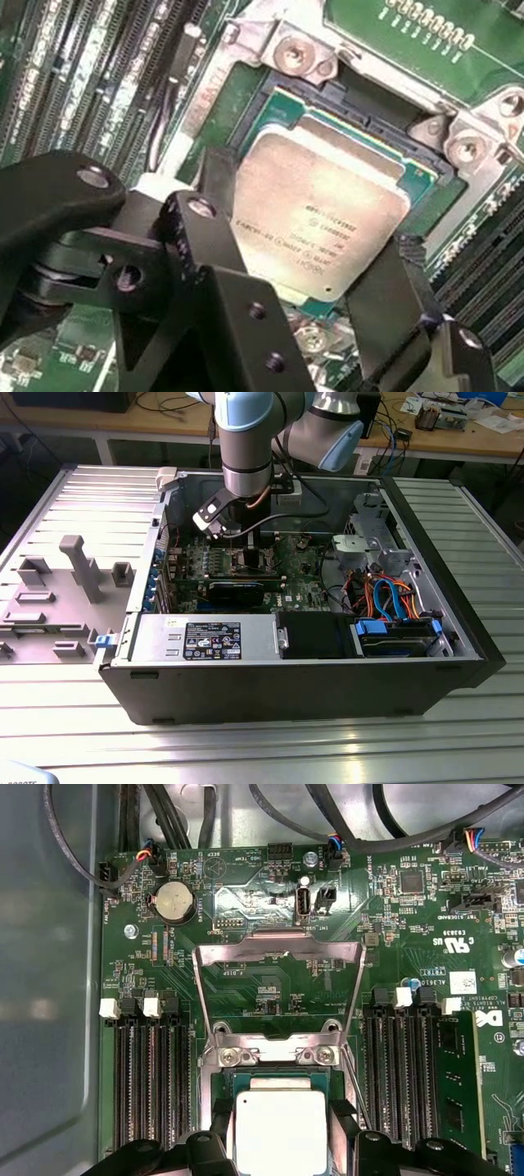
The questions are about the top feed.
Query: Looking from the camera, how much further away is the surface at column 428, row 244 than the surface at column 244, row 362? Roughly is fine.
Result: Roughly 8 centimetres.
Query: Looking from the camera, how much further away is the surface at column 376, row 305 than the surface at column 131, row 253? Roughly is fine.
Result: Roughly 4 centimetres.
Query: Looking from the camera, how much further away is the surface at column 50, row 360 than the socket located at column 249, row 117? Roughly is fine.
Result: Roughly 5 centimetres.
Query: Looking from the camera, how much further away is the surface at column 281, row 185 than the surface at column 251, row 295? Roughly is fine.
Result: Roughly 5 centimetres.
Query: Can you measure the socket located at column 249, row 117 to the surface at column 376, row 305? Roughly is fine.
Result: Roughly 5 centimetres.
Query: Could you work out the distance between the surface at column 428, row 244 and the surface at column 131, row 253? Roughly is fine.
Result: Roughly 9 centimetres.
